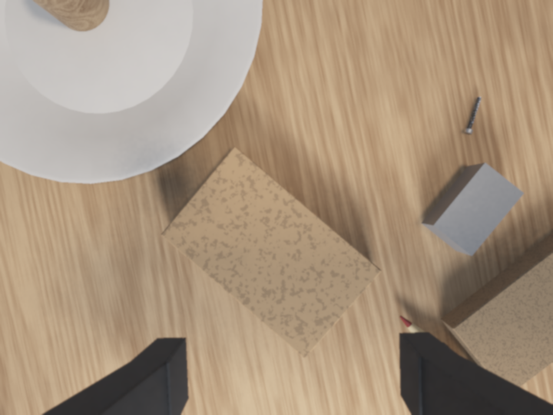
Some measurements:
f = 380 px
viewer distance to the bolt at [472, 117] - 25.7 cm
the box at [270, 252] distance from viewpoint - 24.4 cm
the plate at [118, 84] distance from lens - 26.7 cm
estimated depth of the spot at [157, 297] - 27.4 cm
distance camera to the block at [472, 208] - 23.9 cm
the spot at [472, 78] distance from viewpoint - 26.0 cm
